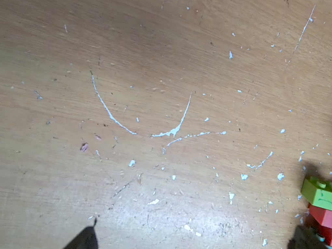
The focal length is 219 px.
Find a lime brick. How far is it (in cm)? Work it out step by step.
Location: (322, 194)
Endpoints: (318, 206), (326, 181)
Size in pixels = √((326 - 318)² + (206 - 181)²) = 26 px
Physical size ≈ 3.0 cm
Distance = focal length × physical size / size in pixels = 219 × 3.0 / 26 = 25.3 cm
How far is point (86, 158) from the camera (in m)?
0.211
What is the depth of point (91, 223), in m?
0.217
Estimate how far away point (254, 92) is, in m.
0.254
